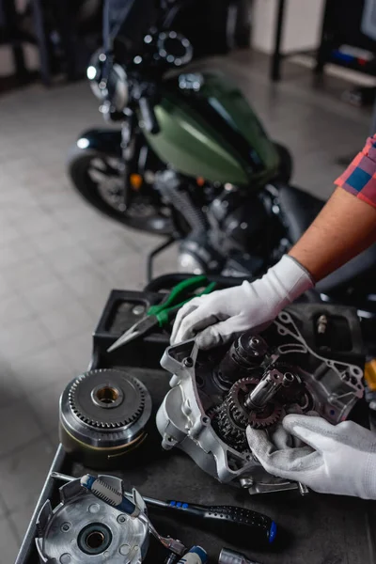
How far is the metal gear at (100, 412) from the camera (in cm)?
69.5
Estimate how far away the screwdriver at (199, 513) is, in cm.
63.3
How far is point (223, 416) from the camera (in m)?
0.689
